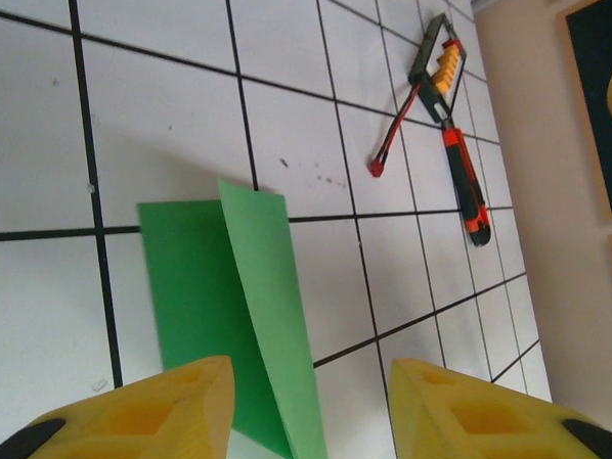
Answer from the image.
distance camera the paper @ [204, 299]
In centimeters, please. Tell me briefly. Approximately 22.4 cm.
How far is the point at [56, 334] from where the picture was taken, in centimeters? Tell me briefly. Close to 17.2 cm.
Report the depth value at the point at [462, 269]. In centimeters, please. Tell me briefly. 45.9 cm from the camera.
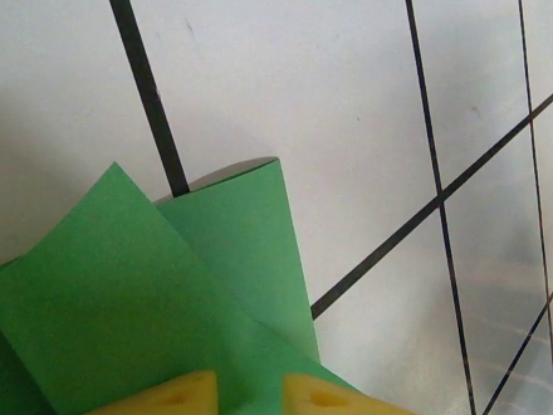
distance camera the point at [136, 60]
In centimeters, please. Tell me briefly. Approximately 8.5 cm.
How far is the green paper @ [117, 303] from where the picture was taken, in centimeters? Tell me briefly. Close to 7.7 cm.
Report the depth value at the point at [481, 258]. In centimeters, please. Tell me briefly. 20.2 cm from the camera.
